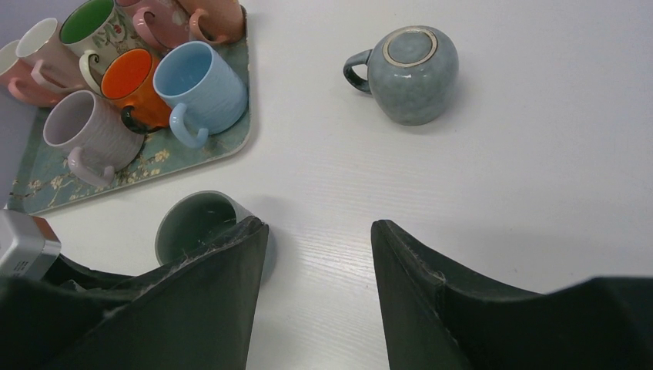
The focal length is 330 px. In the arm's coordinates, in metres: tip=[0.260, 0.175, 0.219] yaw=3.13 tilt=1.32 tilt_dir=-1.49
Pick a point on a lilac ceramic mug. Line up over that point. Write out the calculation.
Lilac ceramic mug: pixel (85, 130)
Going straight down, the gripper lands at: (387, 285)
Gap right in the image: about -0.369 m
Gap up in the image: about 0.196 m
Image right, in the arm's axes = (cos(yaw), sin(yaw)) = (cos(3.13), sin(3.13)) = (-1.000, 0.012)
Image up, in the arm's axes = (-sin(yaw), cos(yaw)) = (-0.012, -1.000)
Move = gap right * image right + gap up * image up = -0.369 * (-1.000, 0.012) + 0.196 * (-0.012, -1.000) = (0.367, -0.200) m
Target = tip + move = (0.260, 0.175) + (0.367, -0.200) = (0.627, -0.025) m
Distance to move = sqrt(0.367^2 + (-0.200)^2) = 0.418 m
Already lined up (within 0.02 m)? 0.418 >= 0.02, so no
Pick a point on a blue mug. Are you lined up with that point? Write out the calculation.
Blue mug: pixel (200, 88)
Going straight down, the gripper lands at: (387, 285)
Gap right in the image: about -0.199 m
Gap up in the image: about 0.227 m
Image right, in the arm's axes = (cos(yaw), sin(yaw)) = (cos(3.13), sin(3.13)) = (-1.000, 0.012)
Image up, in the arm's axes = (-sin(yaw), cos(yaw)) = (-0.012, -1.000)
Move = gap right * image right + gap up * image up = -0.199 * (-1.000, 0.012) + 0.227 * (-0.012, -1.000) = (0.196, -0.229) m
Target = tip + move = (0.260, 0.175) + (0.196, -0.229) = (0.456, -0.054) m
Distance to move = sqrt(0.196^2 + (-0.229)^2) = 0.301 m
Lined up (within 0.02 m)? 0.301 >= 0.02, so no
